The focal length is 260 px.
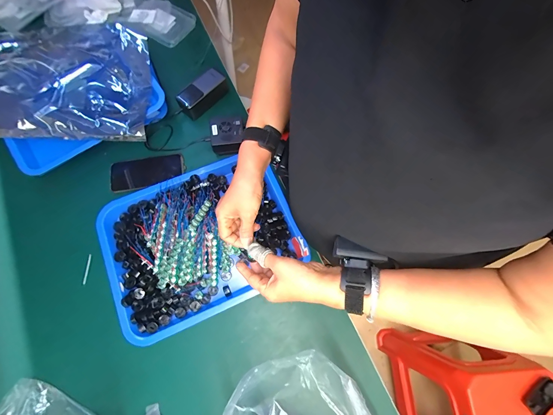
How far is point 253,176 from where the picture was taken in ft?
1.257

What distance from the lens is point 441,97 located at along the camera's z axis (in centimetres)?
16.5

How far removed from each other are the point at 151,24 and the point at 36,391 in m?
0.876

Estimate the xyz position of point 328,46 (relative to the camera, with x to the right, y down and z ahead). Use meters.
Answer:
(0.046, -0.141, 0.224)

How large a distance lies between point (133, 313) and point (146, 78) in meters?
0.503

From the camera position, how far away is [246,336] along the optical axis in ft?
1.660

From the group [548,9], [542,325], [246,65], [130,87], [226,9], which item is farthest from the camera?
[246,65]

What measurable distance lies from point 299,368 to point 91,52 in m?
0.783

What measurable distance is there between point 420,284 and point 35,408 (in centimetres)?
66.2

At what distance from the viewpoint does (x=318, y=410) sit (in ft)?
1.512

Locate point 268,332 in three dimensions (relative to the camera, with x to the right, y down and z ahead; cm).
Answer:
(-1.7, 25.0, 51.3)

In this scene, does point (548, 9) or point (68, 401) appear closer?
point (548, 9)

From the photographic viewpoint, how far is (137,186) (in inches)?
23.53

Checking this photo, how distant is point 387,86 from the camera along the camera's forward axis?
0.588ft

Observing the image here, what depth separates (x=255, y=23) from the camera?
1.528 meters

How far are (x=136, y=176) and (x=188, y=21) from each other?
1.566 ft

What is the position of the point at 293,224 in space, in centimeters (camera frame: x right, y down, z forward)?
(3.7, 3.6, 53.8)

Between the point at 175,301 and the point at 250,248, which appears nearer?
the point at 250,248

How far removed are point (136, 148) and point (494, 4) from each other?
654 mm

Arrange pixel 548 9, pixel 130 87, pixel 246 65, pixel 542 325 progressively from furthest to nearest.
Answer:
1. pixel 246 65
2. pixel 130 87
3. pixel 542 325
4. pixel 548 9

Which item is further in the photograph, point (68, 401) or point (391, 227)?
point (68, 401)

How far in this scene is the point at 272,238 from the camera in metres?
0.555

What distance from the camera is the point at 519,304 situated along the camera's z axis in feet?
0.734
